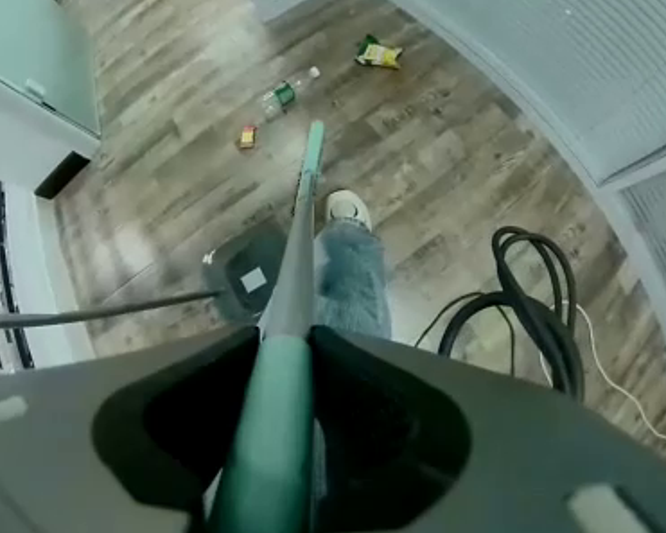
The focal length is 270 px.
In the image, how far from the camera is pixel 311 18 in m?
0.81

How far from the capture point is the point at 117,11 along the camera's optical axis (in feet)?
2.93

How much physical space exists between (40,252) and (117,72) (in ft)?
3.15

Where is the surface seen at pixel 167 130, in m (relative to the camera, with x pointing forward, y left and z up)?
(0.833, 0.633, 0.506)

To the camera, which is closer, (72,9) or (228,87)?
(228,87)

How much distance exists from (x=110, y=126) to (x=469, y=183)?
4.770 feet

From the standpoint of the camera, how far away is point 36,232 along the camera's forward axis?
77.4 cm

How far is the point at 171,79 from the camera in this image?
2.757ft

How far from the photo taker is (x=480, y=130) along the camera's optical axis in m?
0.76

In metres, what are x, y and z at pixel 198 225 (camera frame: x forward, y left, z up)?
(0.815, 0.439, 0.123)

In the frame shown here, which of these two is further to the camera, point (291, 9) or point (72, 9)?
point (72, 9)

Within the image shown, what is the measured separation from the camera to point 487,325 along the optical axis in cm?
75.4

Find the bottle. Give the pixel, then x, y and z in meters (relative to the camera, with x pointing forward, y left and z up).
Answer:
(284,94), at (0.747, 0.145, 0.549)

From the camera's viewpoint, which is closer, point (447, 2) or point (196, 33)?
point (447, 2)

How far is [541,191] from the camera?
29.45 inches

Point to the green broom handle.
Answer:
(273,431)

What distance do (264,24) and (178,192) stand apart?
805mm

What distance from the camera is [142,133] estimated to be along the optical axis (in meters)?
0.84

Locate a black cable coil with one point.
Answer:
[530, 286]

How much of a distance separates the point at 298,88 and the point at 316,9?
1.427ft
